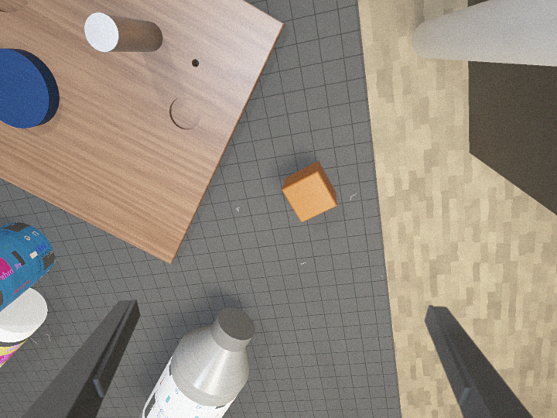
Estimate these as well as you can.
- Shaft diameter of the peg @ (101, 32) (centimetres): 1.7 centimeters
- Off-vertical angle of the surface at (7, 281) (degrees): 1 degree
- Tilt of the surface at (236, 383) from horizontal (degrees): 59 degrees
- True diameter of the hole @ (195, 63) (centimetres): 0.5 centimeters
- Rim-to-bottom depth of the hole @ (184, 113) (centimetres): 0.3 centimeters
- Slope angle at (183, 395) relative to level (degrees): 18 degrees
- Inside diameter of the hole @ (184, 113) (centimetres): 2.1 centimeters
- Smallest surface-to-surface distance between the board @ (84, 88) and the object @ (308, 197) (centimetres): 4.5 centimeters
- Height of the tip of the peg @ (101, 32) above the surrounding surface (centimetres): 5.2 centimeters
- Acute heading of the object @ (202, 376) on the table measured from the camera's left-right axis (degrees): 62 degrees
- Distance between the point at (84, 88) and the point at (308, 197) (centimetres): 16.2 centimeters
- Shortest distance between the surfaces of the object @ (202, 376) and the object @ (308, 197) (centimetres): 9.4 centimeters
